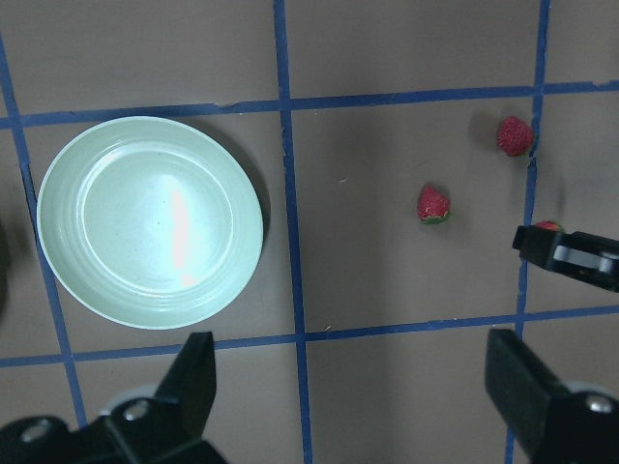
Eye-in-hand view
Which would hide a smaller part of the camera image when carried close to the lens, the small red strawberry near [515, 137] or the plate near [149, 217]?
A: the small red strawberry
B: the plate
A

If one were laid flat on top of the other, which could completely hide the other from above, the small red strawberry near [515, 137] or the plate near [149, 217]?
A: the plate
B: the small red strawberry
A

Which way should the camera pan to push the plate near [149, 217] out of the frame as quickly as possible: right or left?
A: left
B: right
B

